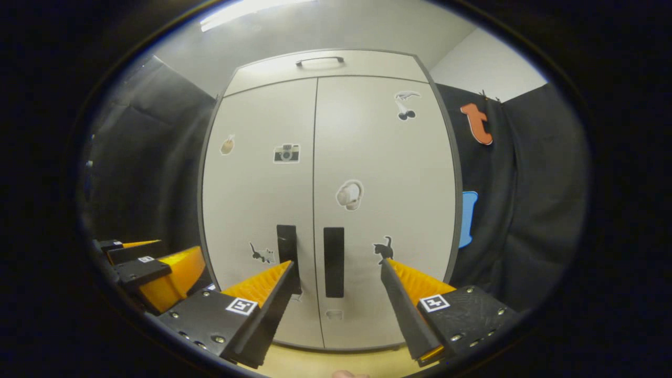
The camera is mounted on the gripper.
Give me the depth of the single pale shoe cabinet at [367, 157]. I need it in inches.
About 9.9 inches.
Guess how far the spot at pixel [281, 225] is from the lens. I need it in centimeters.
About 25.1 centimeters.
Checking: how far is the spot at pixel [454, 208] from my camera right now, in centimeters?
About 23.8 centimeters.
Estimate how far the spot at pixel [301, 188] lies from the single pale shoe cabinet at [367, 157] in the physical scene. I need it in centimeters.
About 11.6 centimeters.
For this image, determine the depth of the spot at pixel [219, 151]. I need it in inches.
About 10.5 inches.
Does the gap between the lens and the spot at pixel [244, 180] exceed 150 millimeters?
Yes.
